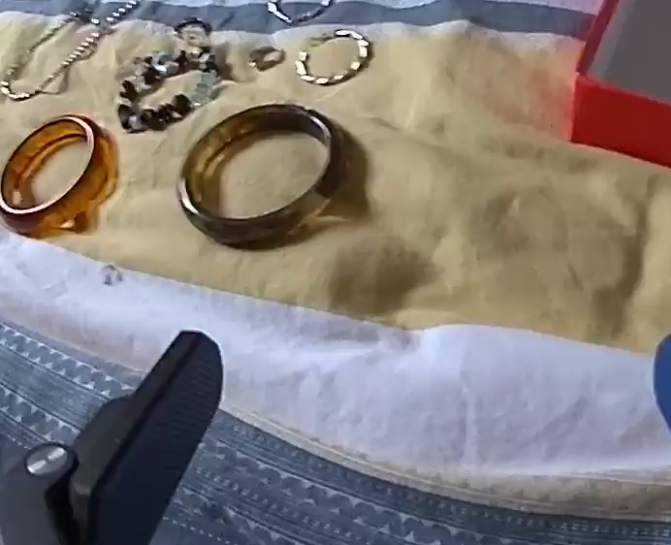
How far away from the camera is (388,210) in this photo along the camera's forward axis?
232mm

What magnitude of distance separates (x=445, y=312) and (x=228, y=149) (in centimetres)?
12.9

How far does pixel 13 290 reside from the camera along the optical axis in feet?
0.826

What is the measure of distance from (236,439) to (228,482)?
0.57 inches

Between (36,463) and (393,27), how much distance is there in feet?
0.928

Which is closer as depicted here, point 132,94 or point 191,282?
point 191,282

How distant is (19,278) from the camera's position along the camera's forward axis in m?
0.254

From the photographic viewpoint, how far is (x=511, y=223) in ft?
0.703

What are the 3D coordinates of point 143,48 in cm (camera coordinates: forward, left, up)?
(34.5, 12.6, 13.5)

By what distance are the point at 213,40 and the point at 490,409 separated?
0.270 m

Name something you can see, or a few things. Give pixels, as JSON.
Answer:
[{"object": "twisted gold ring bracelet", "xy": [335, 55]}, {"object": "gold chain necklace", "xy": [88, 41]}, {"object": "dark brown bangle", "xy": [263, 189]}, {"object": "amber bangle", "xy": [56, 189]}, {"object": "beaded bracelet", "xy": [168, 87]}]

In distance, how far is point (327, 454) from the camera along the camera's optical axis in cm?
17.9

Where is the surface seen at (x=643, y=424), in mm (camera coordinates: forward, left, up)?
(159, -90, -49)

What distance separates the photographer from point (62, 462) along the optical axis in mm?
76

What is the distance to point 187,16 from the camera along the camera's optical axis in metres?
0.358

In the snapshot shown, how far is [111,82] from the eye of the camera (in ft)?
1.085

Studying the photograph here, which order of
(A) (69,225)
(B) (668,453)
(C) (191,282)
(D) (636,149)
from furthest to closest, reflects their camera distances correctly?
(A) (69,225) → (C) (191,282) → (D) (636,149) → (B) (668,453)
